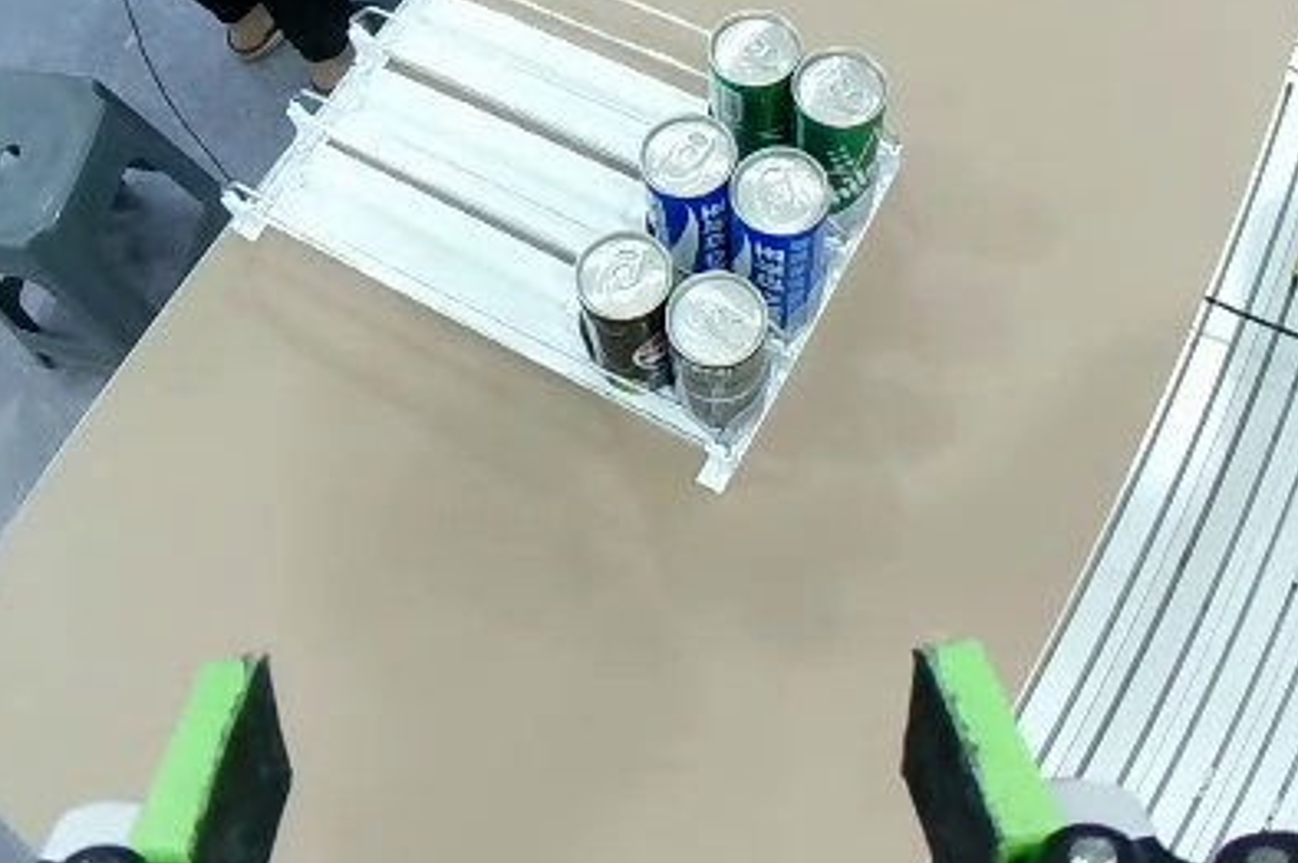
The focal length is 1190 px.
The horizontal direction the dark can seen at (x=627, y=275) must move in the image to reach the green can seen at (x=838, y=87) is right.
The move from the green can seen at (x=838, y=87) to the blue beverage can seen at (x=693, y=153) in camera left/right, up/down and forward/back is 7.9 cm left, 3.7 cm down and 0.5 cm back.
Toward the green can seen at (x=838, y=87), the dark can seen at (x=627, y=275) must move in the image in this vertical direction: up.
